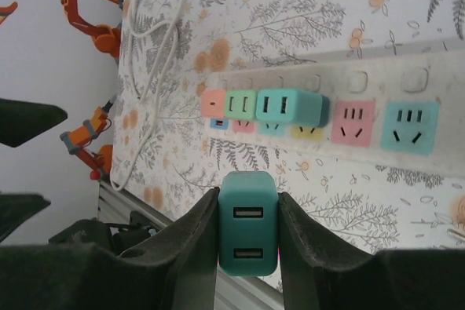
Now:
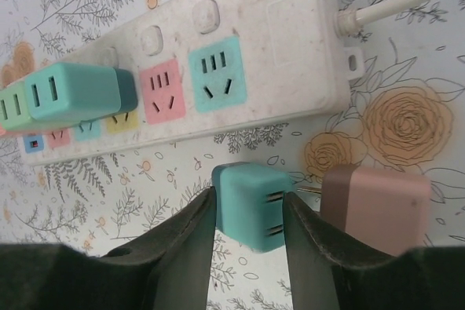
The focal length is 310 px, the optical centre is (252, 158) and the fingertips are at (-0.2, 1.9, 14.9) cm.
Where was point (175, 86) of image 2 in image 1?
[366, 122]
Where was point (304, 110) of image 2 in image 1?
out of view
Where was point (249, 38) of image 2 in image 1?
[450, 108]
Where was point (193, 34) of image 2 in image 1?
[397, 89]
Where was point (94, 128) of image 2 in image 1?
[279, 129]
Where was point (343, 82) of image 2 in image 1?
out of view
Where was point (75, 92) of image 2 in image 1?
[299, 112]
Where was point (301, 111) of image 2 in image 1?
out of view
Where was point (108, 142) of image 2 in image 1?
[289, 143]
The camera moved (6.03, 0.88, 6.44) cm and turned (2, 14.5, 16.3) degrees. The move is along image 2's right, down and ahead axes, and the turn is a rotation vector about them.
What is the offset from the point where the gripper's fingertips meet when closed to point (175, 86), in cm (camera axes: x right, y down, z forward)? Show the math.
Match in image 1: (366, 122)
Lens distortion: small
Corrected for the turn = (366, 122) rotated by (-2, -14.5, -16.3) degrees = (271, 116)
Parallax in x = 271 − 175 = 96 px
Pixels from centre = 271 − 252 = 19 px
Depth = (focal length × move right − pixels from centre × move ahead) ÷ parallax = (310 × 6.03 − 19 × 6.44) ÷ 96 = (1869.3 − 122.36) ÷ 96 = 1746.94 ÷ 96 = 18.2 cm
Right of the camera = (x − centre x) × depth ÷ focal length = (175 − 252) × 18.2 ÷ 310 = -4.5 cm
Down from the camera = (y − centre y) × depth ÷ focal length = (86 − 158) × 18.2 ÷ 310 = -4.2 cm
From the fingertips = (right, down, depth) − fingertips = (-4.5, -4.2, 18.2) − (-0.2, 1.9, 14.9) = (-4.3, -6.1, 3.3) cm
Would closing now pinch that exact spot? no
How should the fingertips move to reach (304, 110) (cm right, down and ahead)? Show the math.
Match in image 1: out of view, so can't triangulate
Estimated depth ≈ 14.1 cm
Right of the camera = (x − centre x) × depth ÷ focal length = (304 − 252) × 14.1 ÷ 310 = 2.4 cm
Down from the camera = (y − centre y) × depth ÷ focal length = (110 − 158) × 14.1 ÷ 310 = -2.2 cm
From the fingertips = (right, down, depth) − fingertips = (2.4, -2.2, 14.1) − (-0.2, 1.9, 14.9) = (2.6, -4.1, -0.8) cm
Would closing now pinch that exact spot? no
